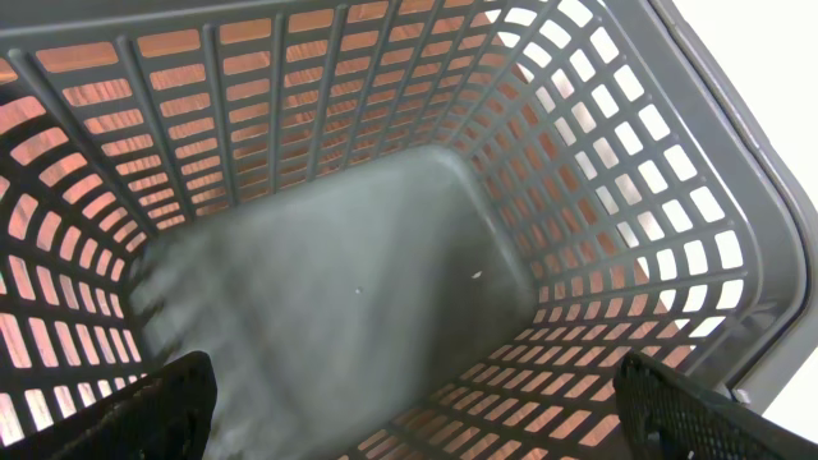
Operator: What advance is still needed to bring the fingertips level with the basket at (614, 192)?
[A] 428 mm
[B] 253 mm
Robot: B
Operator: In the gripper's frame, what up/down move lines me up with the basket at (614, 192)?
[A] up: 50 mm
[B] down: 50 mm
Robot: B
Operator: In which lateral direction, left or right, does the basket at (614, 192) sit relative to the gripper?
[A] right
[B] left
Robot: A
